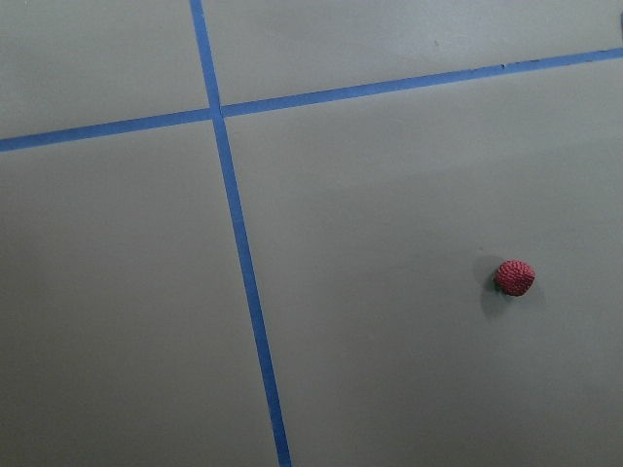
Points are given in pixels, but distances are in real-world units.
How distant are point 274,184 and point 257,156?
0.028 metres

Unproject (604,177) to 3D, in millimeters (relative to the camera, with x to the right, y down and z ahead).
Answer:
(274, -55, 423)

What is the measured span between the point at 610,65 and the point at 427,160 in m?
0.209

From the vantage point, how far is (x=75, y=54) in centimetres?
36.8

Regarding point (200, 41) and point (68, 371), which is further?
point (200, 41)

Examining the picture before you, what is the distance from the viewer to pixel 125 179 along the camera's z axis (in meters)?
0.367

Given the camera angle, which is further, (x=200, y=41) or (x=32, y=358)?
(x=200, y=41)

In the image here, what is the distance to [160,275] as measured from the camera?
36.6 cm

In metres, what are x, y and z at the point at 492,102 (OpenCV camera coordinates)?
(0.164, -0.122, 0.413)

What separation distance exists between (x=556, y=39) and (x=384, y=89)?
0.178 metres

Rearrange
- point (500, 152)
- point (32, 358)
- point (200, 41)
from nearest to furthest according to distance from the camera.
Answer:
point (32, 358), point (200, 41), point (500, 152)

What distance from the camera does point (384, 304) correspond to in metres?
0.389

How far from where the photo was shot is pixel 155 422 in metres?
0.359

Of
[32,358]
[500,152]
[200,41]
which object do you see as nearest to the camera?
[32,358]

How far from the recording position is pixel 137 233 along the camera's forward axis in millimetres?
366

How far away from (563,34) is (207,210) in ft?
1.211

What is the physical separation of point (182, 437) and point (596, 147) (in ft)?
1.470

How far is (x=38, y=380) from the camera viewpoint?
0.350m

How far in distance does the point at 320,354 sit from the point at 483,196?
201 millimetres

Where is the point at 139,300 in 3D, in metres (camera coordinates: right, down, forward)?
(-0.138, 0.051, 0.363)

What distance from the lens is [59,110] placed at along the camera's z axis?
363mm

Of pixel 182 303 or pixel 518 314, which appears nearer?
pixel 182 303

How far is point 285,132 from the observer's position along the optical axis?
0.386 m
